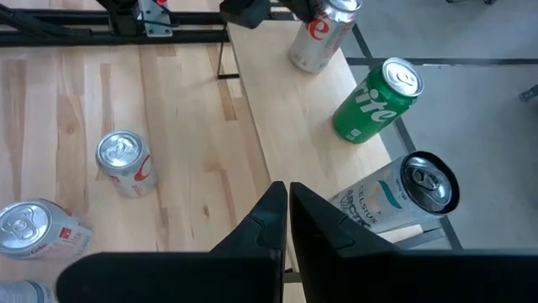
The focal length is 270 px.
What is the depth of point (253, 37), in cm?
44.7
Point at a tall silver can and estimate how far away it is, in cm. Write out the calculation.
Pixel: (406, 194)
Opposite edges: (380, 168), (412, 224)
Size in pixels = √((412 - 380)² + (224 - 168)²) = 64 px
True size ≈ 5.1 cm
Depth = focal length × true size / size in pixels = 270 × 5.1 / 64 = 21.5 cm
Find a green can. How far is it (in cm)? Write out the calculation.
Pixel: (383, 96)
Opposite edges: (336, 132), (415, 69)
Size in pixels = √((415 - 336)² + (132 - 69)²) = 101 px
True size ≈ 12.7 cm
Depth = focal length × true size / size in pixels = 270 × 12.7 / 101 = 34.0 cm
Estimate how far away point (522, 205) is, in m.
1.736
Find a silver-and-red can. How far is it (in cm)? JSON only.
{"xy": [320, 34], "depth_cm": 37.1}
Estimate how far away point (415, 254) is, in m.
0.036
